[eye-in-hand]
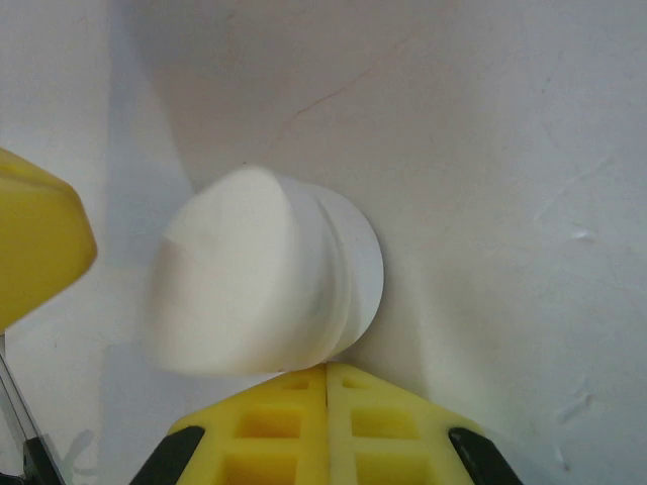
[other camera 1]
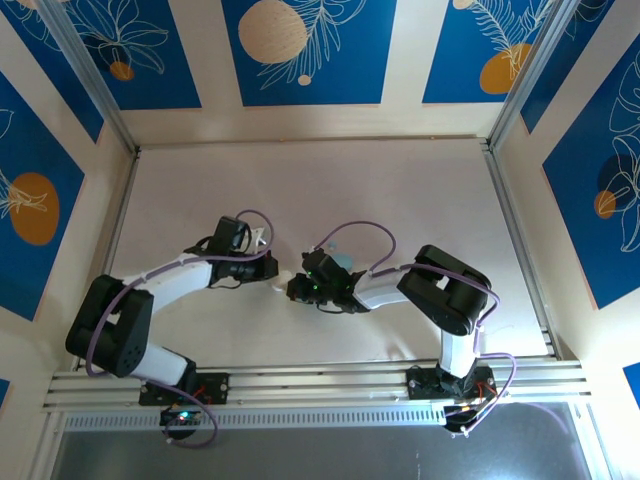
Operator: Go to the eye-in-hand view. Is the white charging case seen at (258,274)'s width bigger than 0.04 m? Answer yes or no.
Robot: Yes
